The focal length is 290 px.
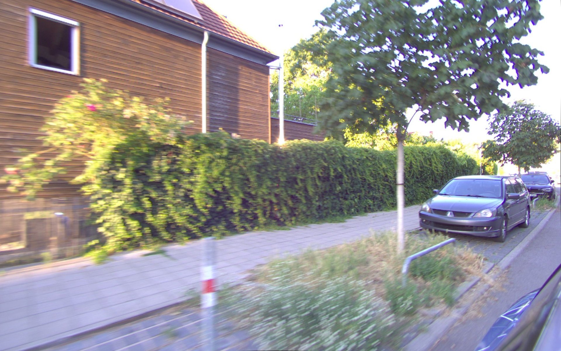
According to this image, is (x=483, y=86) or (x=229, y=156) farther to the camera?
(x=229, y=156)

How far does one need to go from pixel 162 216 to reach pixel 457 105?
5246mm

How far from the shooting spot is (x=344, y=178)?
971 centimetres

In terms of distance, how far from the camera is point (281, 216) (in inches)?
313

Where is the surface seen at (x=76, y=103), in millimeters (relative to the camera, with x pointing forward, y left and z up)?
(5197, 3586, 1185)

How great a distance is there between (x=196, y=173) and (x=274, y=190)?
2240 millimetres

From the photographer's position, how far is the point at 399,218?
30.1 feet

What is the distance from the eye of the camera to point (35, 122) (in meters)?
6.65

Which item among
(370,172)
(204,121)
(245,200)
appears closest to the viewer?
(245,200)

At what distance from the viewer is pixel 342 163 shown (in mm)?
9334

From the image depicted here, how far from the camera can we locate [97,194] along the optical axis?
5299mm

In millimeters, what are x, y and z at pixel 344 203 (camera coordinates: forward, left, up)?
(9692, -2265, -998)

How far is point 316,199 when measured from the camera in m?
8.64

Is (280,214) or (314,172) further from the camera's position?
(314,172)

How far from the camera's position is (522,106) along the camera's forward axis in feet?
42.3

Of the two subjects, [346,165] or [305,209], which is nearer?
[305,209]

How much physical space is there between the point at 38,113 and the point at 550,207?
17624 millimetres

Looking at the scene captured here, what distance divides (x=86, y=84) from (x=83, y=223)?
2.51 m

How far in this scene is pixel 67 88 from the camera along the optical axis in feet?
23.4

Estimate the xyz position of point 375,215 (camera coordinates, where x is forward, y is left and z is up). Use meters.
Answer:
(9.72, -3.32, -1.40)

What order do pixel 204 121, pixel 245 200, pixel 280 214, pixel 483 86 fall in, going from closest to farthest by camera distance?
pixel 483 86
pixel 245 200
pixel 280 214
pixel 204 121

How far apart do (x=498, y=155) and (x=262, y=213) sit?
11.8 metres

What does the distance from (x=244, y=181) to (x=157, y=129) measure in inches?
87.9
